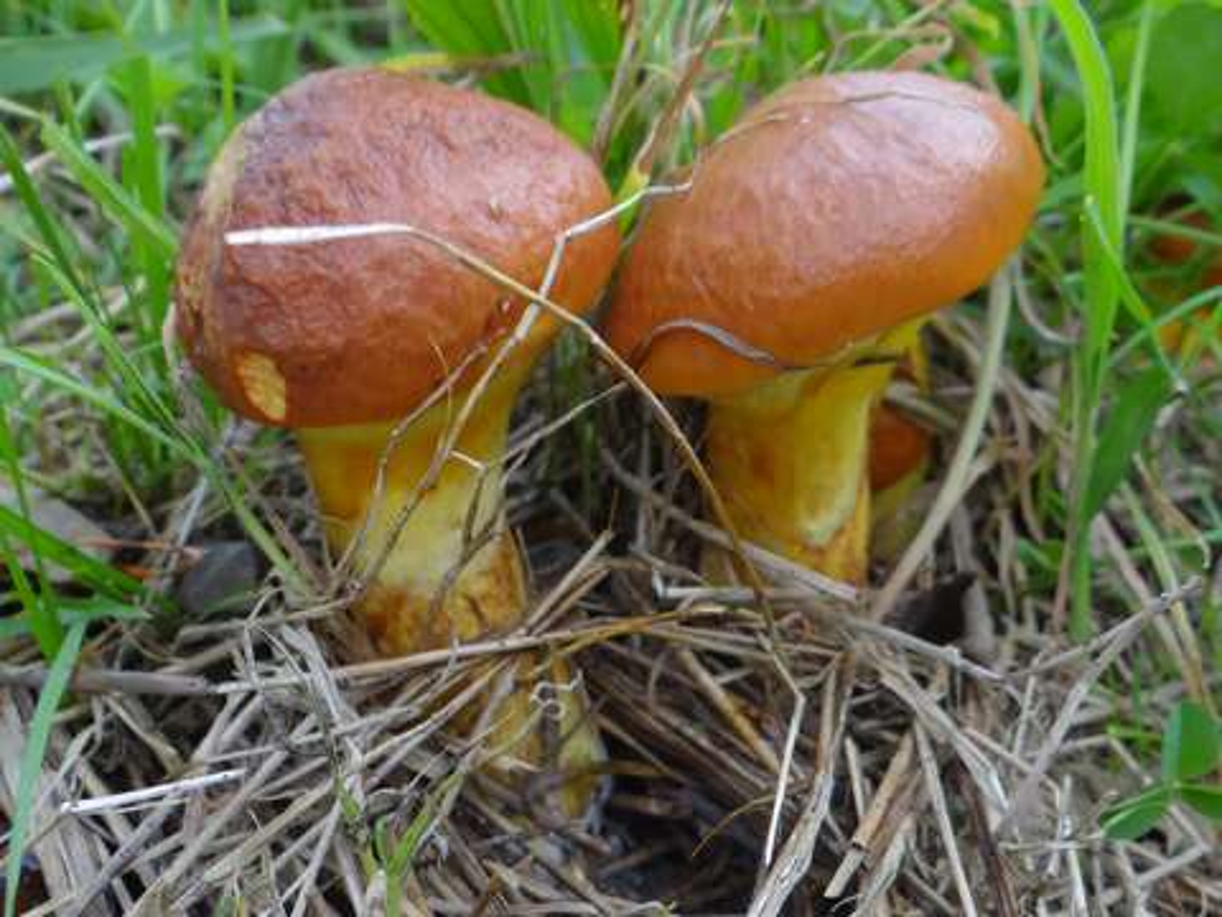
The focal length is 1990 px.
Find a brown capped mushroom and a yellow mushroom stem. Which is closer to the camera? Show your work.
Brown capped mushroom: at (393, 319), depth ≈ 23.9 cm
Yellow mushroom stem: at (451, 561), depth ≈ 27.6 cm
Compare the depths: 23.9 < 27.6
Answer: brown capped mushroom
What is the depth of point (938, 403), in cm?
32.9
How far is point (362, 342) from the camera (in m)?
0.238
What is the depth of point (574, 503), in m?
0.317
